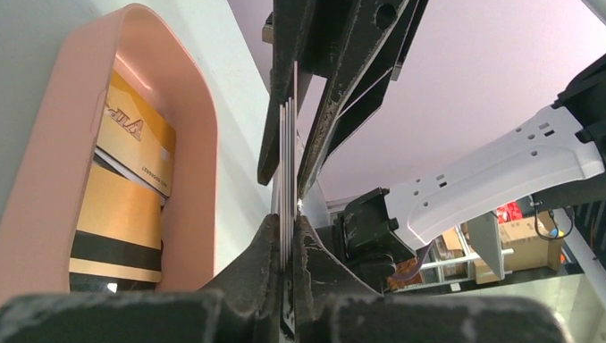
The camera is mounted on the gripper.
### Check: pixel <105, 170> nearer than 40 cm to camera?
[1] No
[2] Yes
[2] Yes

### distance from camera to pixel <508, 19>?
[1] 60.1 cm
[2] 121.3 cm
[1] 60.1 cm

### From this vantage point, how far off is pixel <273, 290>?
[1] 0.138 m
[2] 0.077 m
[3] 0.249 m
[2] 0.077 m

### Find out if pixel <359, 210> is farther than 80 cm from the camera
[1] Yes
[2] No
[2] No

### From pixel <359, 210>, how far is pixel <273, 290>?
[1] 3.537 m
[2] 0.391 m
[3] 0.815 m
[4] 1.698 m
[2] 0.391 m

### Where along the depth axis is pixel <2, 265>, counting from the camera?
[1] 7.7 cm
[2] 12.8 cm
[2] 12.8 cm

